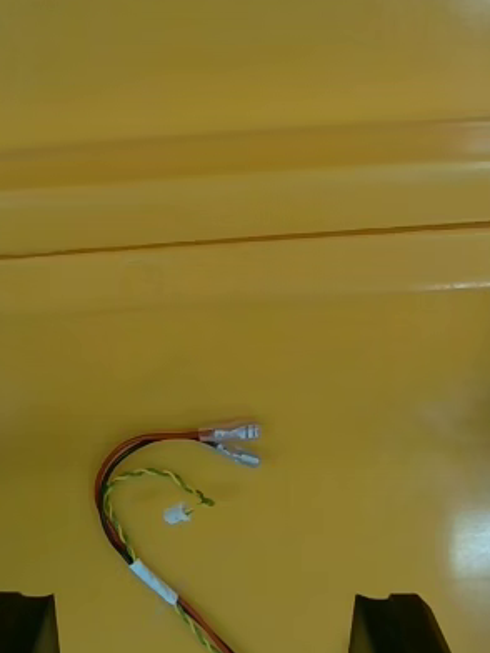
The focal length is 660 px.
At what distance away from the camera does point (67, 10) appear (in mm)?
190

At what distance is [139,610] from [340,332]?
0.139 m

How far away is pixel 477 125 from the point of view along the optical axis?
0.201 meters

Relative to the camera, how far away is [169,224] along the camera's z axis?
0.495ft

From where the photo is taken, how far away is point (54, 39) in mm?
193

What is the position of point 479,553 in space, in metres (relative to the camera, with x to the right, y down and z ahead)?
(0.090, 0.088, 0.263)

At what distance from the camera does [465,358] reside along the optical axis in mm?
235

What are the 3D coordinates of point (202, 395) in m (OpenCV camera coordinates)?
(-0.015, 0.024, 0.235)

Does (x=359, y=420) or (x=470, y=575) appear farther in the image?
(x=470, y=575)

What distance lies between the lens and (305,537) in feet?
0.842

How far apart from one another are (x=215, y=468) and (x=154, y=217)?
0.123m

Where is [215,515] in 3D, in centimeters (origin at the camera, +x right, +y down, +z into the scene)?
(-1.1, 7.1, 25.2)

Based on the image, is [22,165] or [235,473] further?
[235,473]

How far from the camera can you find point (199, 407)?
0.775ft

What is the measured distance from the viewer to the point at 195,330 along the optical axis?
8.93 inches

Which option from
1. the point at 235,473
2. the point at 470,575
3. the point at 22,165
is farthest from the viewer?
the point at 470,575

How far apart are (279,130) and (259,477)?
124 mm

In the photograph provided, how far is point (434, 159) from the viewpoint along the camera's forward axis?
15.4 cm

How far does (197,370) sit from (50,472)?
68 mm

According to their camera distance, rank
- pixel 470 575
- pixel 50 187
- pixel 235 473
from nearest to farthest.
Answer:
pixel 50 187 → pixel 235 473 → pixel 470 575

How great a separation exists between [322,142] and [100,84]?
7.1cm

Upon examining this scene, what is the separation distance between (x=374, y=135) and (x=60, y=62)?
9.8 cm

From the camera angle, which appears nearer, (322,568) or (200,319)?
(200,319)
